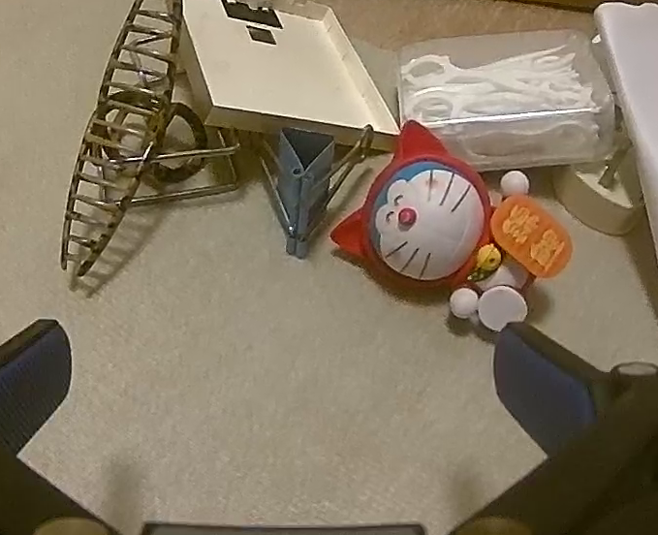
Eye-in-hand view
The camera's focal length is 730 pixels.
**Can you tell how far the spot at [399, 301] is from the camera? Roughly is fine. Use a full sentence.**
The depth of the spot at [399, 301] is 0.25 m.

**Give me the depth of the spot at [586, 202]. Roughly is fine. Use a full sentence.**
Measured from the camera, the spot at [586, 202] is 0.28 m away.

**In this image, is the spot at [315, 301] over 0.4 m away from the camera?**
no

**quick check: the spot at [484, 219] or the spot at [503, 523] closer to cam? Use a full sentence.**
Out of the spot at [484, 219] and the spot at [503, 523], closest to the camera is the spot at [503, 523].

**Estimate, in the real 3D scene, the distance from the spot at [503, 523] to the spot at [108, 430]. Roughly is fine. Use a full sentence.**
Going straight from the spot at [503, 523] to the spot at [108, 430] covers 0.17 m.

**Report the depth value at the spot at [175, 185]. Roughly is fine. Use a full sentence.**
Along the camera's viewing axis, the spot at [175, 185] is 0.27 m out.

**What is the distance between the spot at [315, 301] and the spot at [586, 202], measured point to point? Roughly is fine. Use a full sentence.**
The vector from the spot at [315, 301] to the spot at [586, 202] has a length of 0.12 m.

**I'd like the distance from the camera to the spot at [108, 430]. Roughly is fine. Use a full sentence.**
The spot at [108, 430] appears at a camera distance of 0.21 m.

